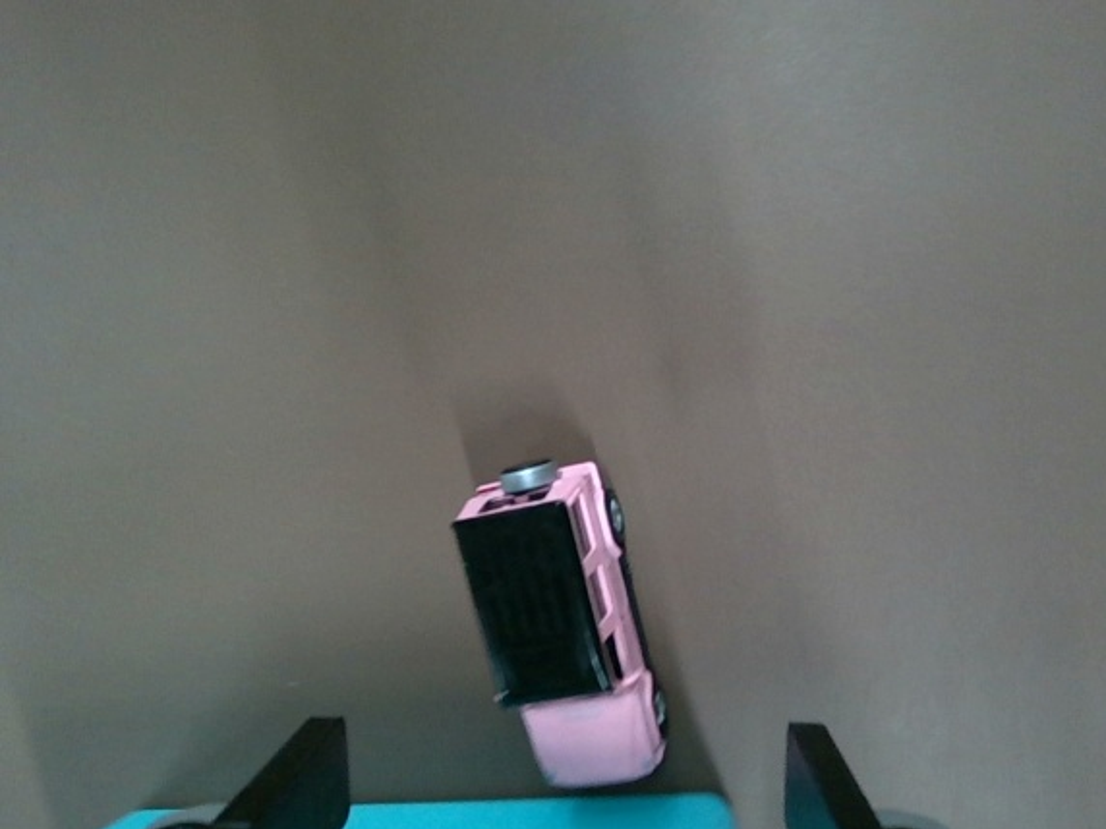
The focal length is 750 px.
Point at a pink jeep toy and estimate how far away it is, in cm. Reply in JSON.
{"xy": [538, 532], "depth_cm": 24.8}
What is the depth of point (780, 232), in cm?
26.6
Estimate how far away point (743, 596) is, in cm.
28.9
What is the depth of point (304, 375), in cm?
30.7
